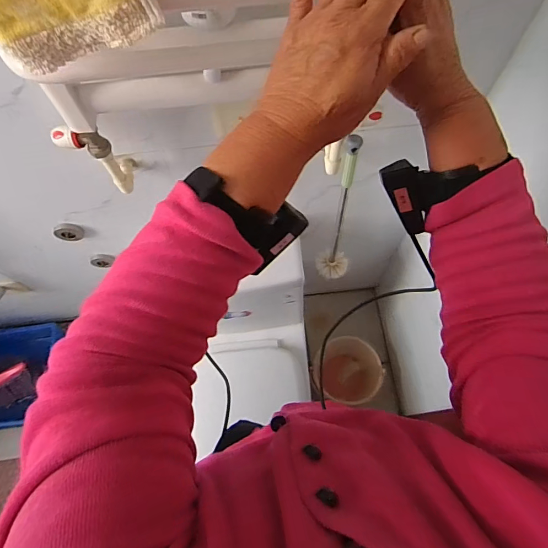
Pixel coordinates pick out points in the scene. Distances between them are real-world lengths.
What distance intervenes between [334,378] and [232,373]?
414 millimetres

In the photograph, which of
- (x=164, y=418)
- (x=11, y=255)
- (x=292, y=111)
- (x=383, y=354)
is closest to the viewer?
(x=164, y=418)

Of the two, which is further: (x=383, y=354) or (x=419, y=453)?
(x=383, y=354)

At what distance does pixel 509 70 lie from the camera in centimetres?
62.0

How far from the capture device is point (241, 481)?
0.882 ft

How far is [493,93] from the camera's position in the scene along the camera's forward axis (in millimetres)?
661

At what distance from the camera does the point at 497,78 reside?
2.117ft

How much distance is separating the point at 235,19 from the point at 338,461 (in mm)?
499

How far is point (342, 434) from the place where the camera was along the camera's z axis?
320 millimetres

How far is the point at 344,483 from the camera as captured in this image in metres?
0.255

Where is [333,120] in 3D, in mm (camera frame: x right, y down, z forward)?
(44, -113, 284)

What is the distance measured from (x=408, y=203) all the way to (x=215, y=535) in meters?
0.310

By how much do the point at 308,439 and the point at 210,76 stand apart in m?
0.460

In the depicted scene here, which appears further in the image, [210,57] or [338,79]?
[210,57]

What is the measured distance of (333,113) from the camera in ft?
0.919

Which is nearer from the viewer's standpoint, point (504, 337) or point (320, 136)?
point (320, 136)

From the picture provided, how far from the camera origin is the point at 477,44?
0.648 meters

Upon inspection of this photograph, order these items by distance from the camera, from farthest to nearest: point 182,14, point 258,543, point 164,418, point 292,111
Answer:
point 182,14 > point 292,111 > point 164,418 > point 258,543

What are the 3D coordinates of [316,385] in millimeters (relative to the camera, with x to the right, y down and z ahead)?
(146, 387, 1341)

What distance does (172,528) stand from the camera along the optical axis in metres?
0.200

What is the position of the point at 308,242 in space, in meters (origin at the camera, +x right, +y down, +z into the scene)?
(0.099, -0.090, 1.113)

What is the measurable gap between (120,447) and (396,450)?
7.74 inches
